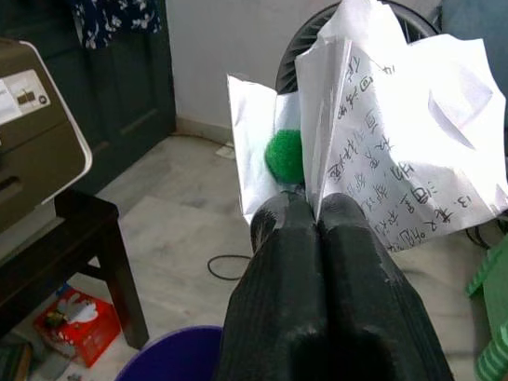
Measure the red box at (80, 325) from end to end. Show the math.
Real span ≈ 16.2 cm
Edge pixels: (54, 303), (106, 347)
Apparent span = √((106 - 54)² + (347 - 303)²) = 68 px
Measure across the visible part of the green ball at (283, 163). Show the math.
Real span ≈ 1.7 cm
Edge pixels: (281, 129), (285, 182)
Apparent span = √((285 - 281)² + (182 - 129)²) = 53 px
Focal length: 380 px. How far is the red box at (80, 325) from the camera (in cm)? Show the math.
Depth = focal length · real span / apparent span = 380 · 16.2 / 68 = 90.5 cm
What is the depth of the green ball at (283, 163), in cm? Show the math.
Depth = focal length · real span / apparent span = 380 · 1.7 / 53 = 12.2 cm
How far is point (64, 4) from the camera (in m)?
1.096
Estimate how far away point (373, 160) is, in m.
0.112
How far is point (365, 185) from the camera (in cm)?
11.5
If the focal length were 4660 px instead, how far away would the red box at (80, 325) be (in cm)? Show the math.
Depth = focal length · real span / apparent span = 4660 · 16.2 / 68 = 1110.2 cm
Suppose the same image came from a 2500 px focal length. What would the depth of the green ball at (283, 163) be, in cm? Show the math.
Depth = focal length · real span / apparent span = 2500 · 1.7 / 53 = 80.2 cm
